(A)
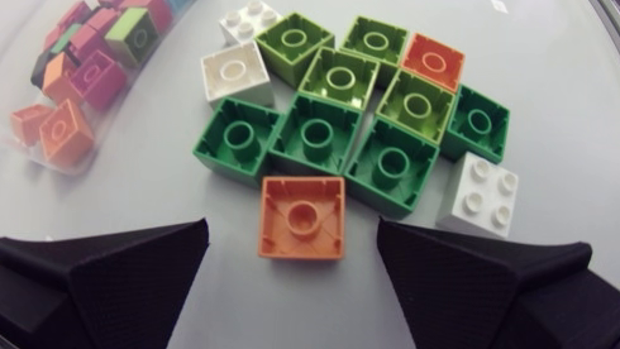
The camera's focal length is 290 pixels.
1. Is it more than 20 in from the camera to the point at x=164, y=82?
no
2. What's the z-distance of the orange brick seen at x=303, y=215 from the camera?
4.4 in
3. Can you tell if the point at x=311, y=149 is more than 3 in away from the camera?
yes
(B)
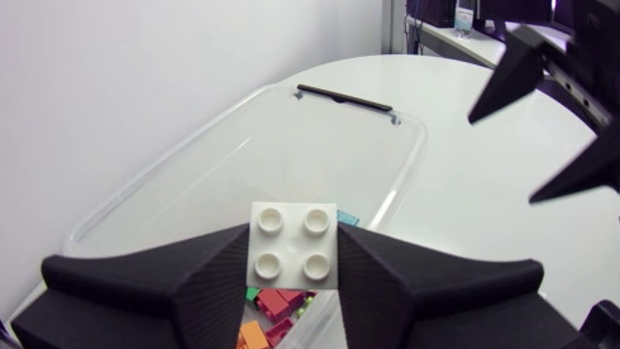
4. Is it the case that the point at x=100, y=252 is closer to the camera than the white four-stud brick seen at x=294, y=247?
no
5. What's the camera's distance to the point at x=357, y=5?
39.8 in
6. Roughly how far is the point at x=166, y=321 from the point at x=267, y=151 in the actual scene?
11.9 in
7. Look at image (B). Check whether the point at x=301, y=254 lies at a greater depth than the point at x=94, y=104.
no
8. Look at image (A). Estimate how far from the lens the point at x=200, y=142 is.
4.7 in
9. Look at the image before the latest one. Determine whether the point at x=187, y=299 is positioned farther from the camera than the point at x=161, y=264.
yes
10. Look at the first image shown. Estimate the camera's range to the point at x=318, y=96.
4.8 in
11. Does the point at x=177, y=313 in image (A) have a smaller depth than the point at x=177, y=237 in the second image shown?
yes
